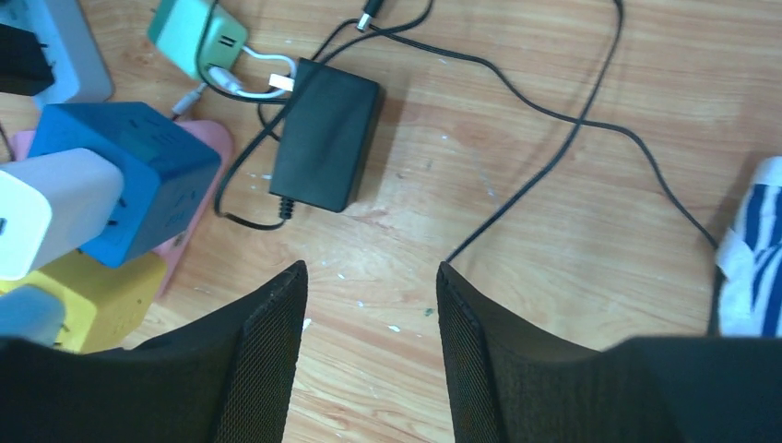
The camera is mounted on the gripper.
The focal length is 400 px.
If you measured the black plug adapter at pixel [335, 111] with a tape, what would you get along its longest side?
Answer:
About 0.070 meters
To grasp the black plug adapter at pixel [335, 111], what opening width is needed?
Answer:
About 0.045 meters
If I'm looking through this camera, how far away is the green charger?
Answer:
About 0.223 meters
